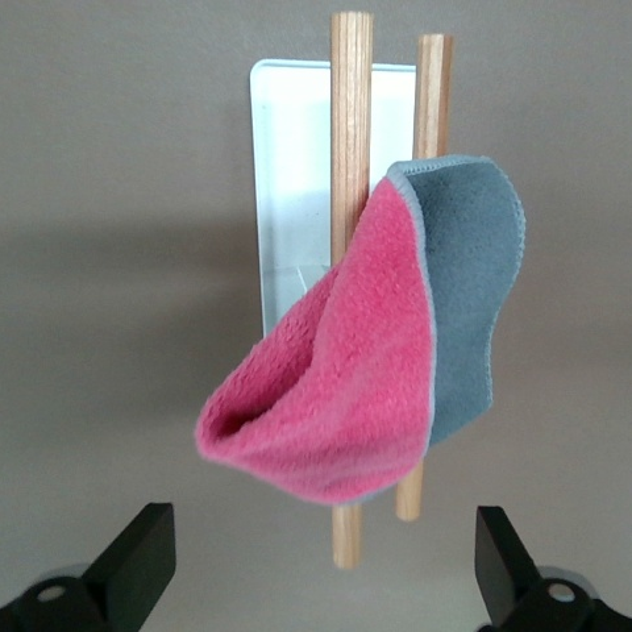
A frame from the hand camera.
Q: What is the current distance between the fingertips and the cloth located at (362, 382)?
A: My estimate: 4.5 centimetres.
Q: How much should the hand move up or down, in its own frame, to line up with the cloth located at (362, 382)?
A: Go 3.9 centimetres up.
